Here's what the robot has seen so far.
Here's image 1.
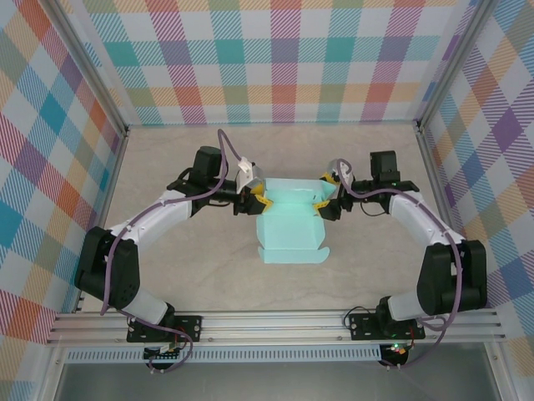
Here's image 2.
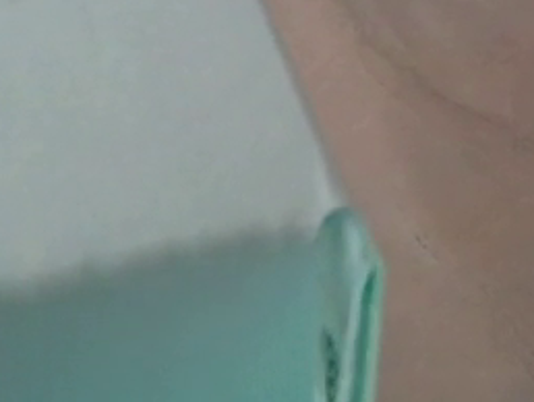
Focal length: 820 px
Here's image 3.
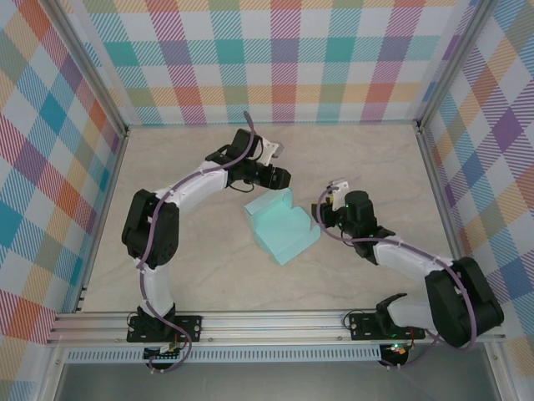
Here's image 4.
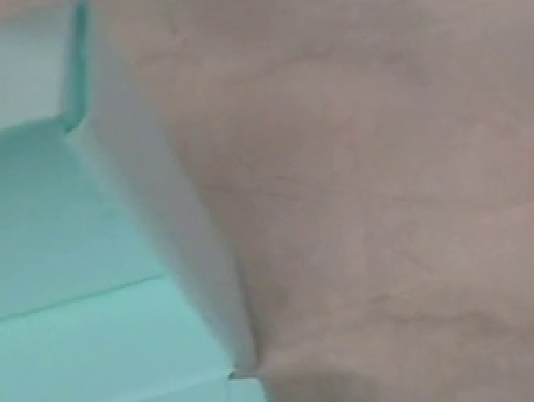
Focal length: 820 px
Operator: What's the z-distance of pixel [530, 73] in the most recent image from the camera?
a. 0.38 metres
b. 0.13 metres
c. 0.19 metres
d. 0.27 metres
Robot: d. 0.27 metres
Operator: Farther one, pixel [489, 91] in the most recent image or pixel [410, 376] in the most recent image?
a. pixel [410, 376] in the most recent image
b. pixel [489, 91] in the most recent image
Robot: b. pixel [489, 91] in the most recent image
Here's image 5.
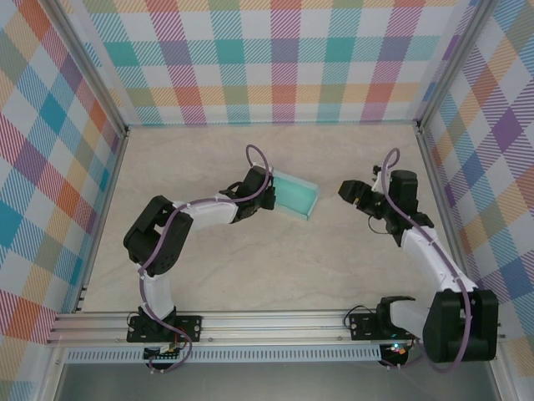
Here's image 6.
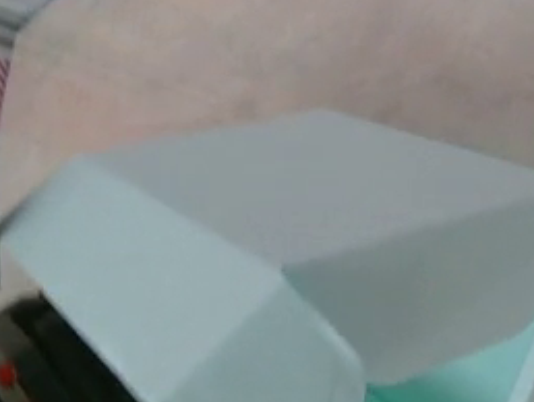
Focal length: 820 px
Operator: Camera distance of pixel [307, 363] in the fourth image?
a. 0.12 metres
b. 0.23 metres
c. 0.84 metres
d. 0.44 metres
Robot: b. 0.23 metres
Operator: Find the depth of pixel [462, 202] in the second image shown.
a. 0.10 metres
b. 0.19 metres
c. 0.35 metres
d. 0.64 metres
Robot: c. 0.35 metres
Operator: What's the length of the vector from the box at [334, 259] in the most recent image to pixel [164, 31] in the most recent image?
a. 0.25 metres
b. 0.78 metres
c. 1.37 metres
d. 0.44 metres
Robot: d. 0.44 metres
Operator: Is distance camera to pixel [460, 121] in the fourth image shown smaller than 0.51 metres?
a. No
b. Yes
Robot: b. Yes
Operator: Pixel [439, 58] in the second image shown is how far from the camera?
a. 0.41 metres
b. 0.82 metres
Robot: a. 0.41 metres
